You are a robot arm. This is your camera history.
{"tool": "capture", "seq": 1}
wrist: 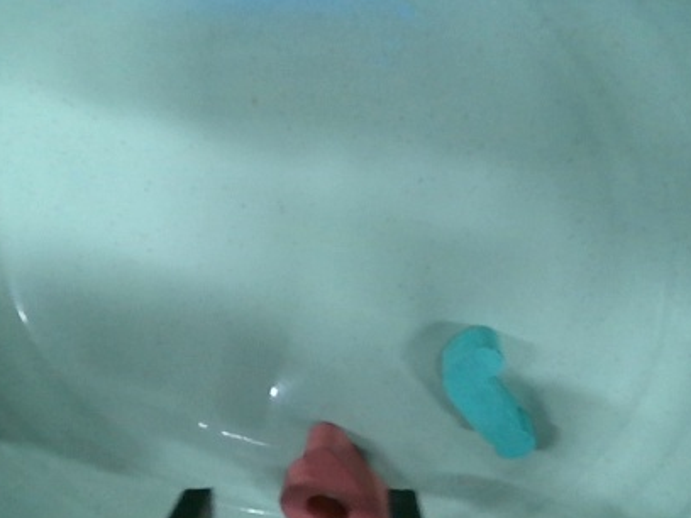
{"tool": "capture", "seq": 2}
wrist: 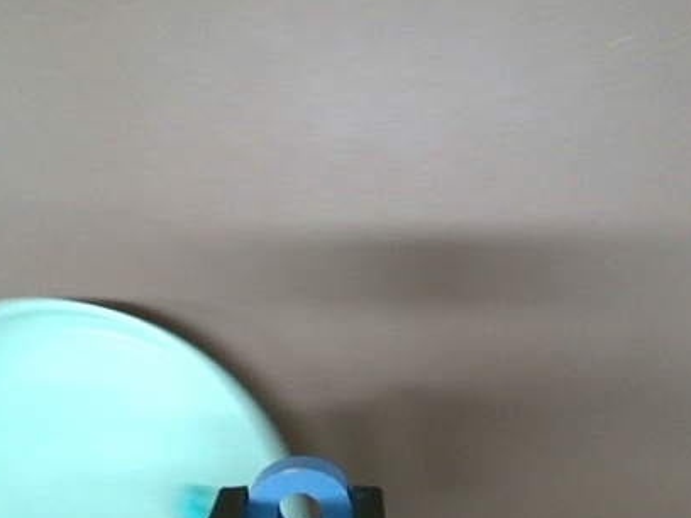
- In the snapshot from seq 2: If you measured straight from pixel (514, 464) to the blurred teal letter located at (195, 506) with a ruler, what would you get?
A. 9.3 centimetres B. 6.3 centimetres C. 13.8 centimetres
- C
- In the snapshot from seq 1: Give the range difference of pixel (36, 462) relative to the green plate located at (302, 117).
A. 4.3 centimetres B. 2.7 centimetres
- A
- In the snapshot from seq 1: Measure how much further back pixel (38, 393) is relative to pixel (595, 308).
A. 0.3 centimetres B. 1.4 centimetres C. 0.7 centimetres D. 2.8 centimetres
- D
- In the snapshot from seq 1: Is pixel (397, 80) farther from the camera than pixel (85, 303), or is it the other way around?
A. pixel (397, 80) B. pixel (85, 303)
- B
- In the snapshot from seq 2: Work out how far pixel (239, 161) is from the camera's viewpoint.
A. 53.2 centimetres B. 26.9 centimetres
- B
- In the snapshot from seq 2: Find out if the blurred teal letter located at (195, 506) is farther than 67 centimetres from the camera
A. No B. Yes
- A
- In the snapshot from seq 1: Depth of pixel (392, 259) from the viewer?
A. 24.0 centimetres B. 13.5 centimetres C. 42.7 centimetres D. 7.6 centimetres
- B
